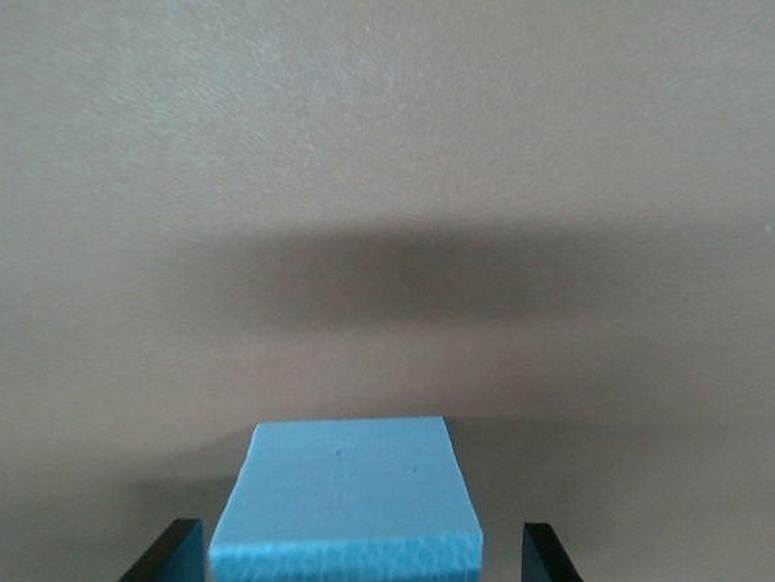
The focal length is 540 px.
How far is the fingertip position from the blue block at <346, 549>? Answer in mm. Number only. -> 49
